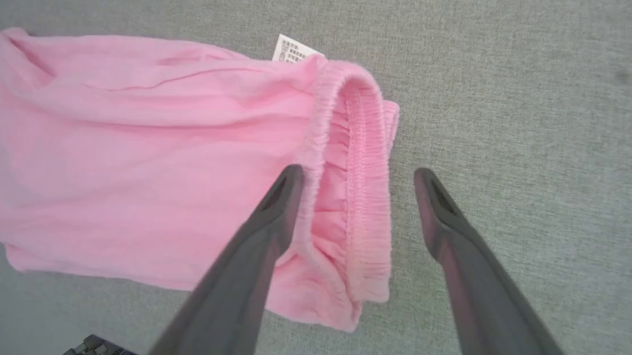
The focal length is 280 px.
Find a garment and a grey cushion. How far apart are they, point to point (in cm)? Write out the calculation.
Garment: at (144, 130), depth ≈ 15.7 cm
Grey cushion: at (534, 43), depth ≈ 14.0 cm
Gap in the image plane ≈ 21.1 cm
Depth gap = 15.7 - 14.0 = 1.7 cm
Total distance = √(gap in the image plane² + depth gap²) = √(21.1² + 1.7²) = 21.2 cm
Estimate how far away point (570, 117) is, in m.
0.13
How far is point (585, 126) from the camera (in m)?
0.13
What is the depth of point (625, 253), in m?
0.12
